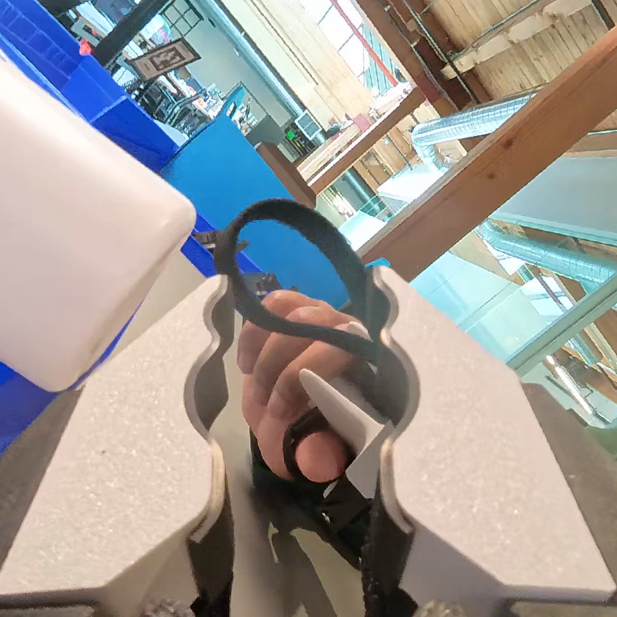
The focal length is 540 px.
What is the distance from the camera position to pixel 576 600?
0.061m

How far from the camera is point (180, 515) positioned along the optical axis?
0.230 feet

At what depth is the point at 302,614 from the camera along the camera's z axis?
0.295 m

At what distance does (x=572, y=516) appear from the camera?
7.0cm

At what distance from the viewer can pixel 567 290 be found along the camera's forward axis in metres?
4.495

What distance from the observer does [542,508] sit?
0.234 ft

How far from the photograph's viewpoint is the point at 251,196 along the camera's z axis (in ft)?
2.960

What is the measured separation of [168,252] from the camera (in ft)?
0.489

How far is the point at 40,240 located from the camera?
13.2 centimetres
